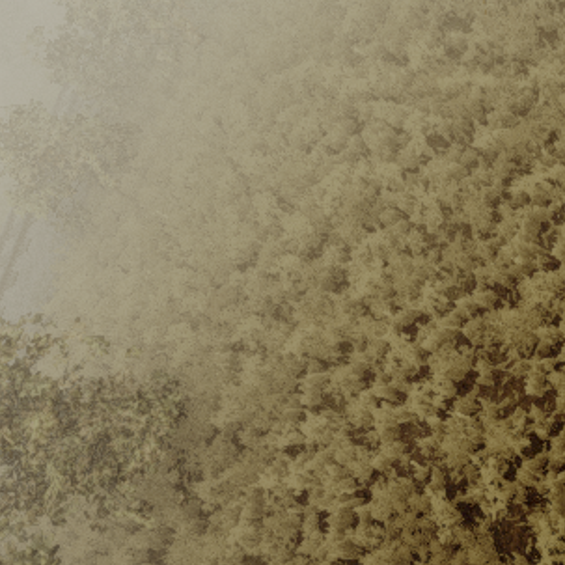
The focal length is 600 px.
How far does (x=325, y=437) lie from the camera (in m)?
7.88

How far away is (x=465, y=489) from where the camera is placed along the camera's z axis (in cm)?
641

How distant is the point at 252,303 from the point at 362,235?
2366 mm

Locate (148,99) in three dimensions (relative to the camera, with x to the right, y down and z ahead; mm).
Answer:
(-3616, -5136, 17098)

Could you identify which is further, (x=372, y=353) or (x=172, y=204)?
(x=172, y=204)

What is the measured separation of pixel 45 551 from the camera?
8.44 meters

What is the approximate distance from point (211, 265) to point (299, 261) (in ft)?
7.74

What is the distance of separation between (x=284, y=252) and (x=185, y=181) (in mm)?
4295

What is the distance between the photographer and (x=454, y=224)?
777 centimetres

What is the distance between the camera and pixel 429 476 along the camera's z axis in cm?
679

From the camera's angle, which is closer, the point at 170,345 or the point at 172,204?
the point at 170,345

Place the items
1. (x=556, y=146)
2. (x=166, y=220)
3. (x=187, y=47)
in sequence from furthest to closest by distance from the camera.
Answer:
1. (x=187, y=47)
2. (x=166, y=220)
3. (x=556, y=146)

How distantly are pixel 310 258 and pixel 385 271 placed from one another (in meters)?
2.08

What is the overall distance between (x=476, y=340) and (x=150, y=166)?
11.0 meters

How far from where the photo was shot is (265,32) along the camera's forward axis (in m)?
13.5

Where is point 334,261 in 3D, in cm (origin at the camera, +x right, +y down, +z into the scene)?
(82, -33, 903)

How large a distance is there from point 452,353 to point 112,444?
4.55 metres

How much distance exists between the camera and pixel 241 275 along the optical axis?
10.8 meters

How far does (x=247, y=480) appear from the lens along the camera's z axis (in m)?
8.51

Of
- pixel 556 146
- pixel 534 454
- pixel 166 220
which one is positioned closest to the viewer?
pixel 534 454

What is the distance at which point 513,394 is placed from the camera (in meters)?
6.32

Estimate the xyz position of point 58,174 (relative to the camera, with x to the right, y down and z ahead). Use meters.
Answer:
(-5.31, -2.72, 15.61)

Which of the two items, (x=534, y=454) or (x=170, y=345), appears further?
(x=170, y=345)
